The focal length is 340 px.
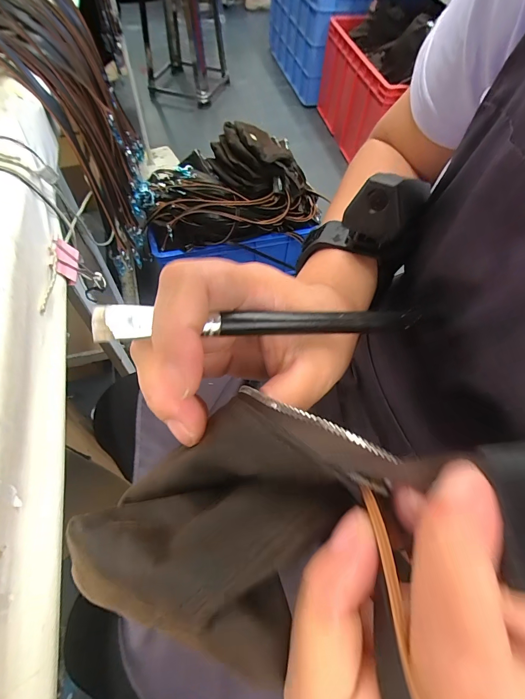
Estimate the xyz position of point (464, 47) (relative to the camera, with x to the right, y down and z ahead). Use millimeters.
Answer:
(113, -169, 192)

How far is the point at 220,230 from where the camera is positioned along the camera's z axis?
3.393ft

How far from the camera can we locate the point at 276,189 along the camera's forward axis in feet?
3.225

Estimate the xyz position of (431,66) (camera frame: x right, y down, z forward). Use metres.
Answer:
(0.109, -0.184, 0.224)

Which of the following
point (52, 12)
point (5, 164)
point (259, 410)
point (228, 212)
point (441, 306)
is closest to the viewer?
point (259, 410)

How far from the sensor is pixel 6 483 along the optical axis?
8.48 inches

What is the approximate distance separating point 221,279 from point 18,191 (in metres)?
0.325

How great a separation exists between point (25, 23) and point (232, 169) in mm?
583

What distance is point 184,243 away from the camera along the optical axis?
43.21 inches

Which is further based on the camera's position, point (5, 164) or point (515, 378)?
point (5, 164)

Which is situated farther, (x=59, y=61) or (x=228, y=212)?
(x=228, y=212)

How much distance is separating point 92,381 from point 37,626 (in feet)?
3.033

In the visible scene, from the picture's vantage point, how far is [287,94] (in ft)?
7.893

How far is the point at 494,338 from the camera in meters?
0.135

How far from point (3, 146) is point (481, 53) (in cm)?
41.9

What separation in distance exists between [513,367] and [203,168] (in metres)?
1.215

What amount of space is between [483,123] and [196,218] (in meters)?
0.935

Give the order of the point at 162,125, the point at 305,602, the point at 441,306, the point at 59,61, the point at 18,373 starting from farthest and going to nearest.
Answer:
the point at 162,125
the point at 59,61
the point at 18,373
the point at 441,306
the point at 305,602

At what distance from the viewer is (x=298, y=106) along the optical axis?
88.12 inches

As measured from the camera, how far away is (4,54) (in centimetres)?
41.0

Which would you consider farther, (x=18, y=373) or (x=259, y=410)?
(x=18, y=373)

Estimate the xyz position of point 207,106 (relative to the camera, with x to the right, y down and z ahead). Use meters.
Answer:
(-0.377, -1.661, 2.351)

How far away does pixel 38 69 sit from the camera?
45.3cm
